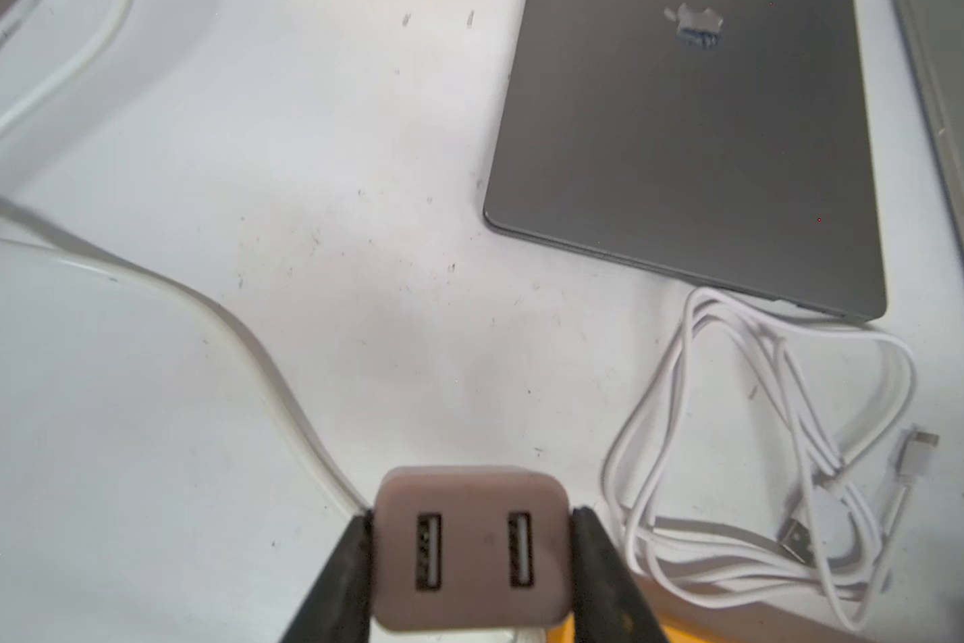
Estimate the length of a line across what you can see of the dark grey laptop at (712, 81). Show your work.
True span ≈ 20.8 cm
Edges: (518, 40), (864, 113)
Span in the image = √((864 − 518)² + (113 − 40)²) = 354 px
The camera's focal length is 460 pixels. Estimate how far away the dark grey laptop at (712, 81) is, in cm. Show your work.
Depth = focal length × true span / span in the image = 460 × 20.8 / 354 = 27.0 cm
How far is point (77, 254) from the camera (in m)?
0.213
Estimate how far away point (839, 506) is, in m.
0.207
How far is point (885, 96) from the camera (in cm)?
28.8
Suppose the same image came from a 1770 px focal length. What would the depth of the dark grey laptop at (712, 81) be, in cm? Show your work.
Depth = focal length × true span / span in the image = 1770 × 20.8 / 354 = 104.0 cm
